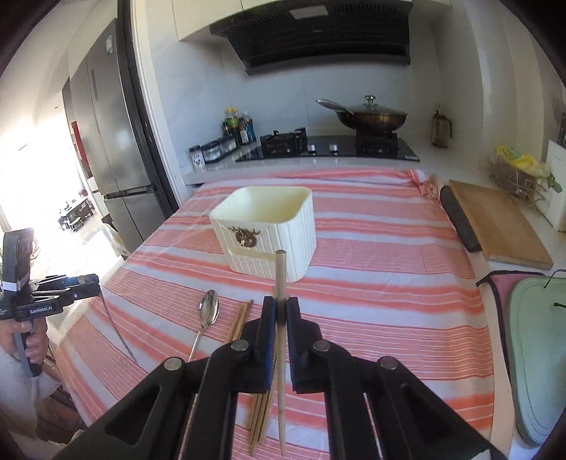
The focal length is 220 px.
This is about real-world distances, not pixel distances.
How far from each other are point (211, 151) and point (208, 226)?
1.802 ft

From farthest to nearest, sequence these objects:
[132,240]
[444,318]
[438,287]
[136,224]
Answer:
1. [132,240]
2. [136,224]
3. [438,287]
4. [444,318]

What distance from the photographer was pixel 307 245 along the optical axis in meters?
0.376

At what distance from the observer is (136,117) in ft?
2.236

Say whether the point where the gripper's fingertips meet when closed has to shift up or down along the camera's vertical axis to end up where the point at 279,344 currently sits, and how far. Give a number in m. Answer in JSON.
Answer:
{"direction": "down", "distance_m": 0.022}

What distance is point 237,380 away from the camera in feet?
0.224

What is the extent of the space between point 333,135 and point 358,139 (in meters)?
0.279

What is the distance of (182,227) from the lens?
2.006 ft

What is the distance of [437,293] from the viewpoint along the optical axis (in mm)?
283

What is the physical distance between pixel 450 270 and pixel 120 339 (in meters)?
0.634

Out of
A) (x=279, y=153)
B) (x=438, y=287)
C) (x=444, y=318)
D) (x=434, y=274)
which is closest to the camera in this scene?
(x=444, y=318)

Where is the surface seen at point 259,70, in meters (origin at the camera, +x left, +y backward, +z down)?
(0.109, -0.912, -0.956)

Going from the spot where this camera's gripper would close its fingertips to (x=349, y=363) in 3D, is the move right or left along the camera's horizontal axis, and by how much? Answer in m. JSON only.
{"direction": "right", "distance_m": 0.025}

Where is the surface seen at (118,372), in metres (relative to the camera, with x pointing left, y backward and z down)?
(0.282, -0.253, 0.224)

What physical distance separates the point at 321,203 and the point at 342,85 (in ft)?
2.766

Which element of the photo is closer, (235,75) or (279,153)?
(279,153)

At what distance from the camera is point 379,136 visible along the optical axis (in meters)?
0.741

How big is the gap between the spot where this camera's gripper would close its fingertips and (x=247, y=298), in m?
0.245

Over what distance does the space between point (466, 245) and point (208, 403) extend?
1.547 ft

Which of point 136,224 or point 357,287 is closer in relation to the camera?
point 357,287

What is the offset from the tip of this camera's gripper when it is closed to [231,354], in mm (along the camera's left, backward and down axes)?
(20, 55, 6)

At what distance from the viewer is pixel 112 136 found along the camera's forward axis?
827 millimetres

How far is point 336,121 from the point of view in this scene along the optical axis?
3.446 feet

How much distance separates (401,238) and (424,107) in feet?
3.174

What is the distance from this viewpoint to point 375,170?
0.599 meters

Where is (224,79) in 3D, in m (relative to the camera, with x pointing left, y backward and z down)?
(0.341, -1.027, -1.025)
